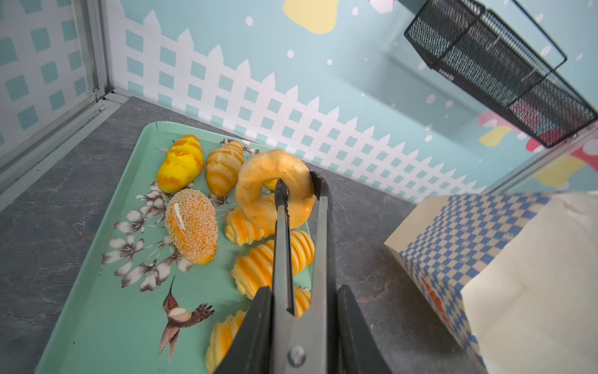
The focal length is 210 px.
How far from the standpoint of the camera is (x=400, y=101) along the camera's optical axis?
0.544 metres

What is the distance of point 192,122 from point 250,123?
137mm

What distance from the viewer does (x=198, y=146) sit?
39.0 centimetres

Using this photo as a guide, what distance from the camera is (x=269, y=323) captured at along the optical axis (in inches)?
3.06

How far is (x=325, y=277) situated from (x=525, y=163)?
96.9 cm

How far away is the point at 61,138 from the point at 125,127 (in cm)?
8.5

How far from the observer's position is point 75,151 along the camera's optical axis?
32.1 centimetres

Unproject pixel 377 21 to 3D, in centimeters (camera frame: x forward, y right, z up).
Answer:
(43.2, 15.3, 30.7)

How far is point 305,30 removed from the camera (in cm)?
43.2

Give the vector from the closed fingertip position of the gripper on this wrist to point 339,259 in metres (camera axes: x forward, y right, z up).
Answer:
(0.335, 0.076, -0.099)

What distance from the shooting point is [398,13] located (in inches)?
16.68

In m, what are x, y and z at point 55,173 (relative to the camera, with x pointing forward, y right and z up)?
(0.289, -0.343, 0.010)

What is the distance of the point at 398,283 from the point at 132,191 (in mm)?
531

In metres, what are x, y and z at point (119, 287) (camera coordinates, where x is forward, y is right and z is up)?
(0.243, -0.214, -0.116)

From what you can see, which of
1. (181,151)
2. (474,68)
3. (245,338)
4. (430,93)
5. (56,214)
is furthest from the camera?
(430,93)

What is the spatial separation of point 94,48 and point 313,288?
1.936ft

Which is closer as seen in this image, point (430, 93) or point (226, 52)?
point (226, 52)

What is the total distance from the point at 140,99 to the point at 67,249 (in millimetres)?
324

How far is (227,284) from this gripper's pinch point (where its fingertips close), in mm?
245

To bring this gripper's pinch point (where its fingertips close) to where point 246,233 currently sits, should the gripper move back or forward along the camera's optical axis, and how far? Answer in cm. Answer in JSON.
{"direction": "forward", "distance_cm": 22.9}

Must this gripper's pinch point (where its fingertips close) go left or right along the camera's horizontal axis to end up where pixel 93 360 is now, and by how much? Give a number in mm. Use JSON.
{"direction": "left", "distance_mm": 202}

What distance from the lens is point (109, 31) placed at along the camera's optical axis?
410 mm

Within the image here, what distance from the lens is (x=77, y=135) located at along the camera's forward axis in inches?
13.45

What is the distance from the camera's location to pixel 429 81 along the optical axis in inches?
20.37

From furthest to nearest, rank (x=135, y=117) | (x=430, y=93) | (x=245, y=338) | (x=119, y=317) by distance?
(x=430, y=93)
(x=135, y=117)
(x=119, y=317)
(x=245, y=338)
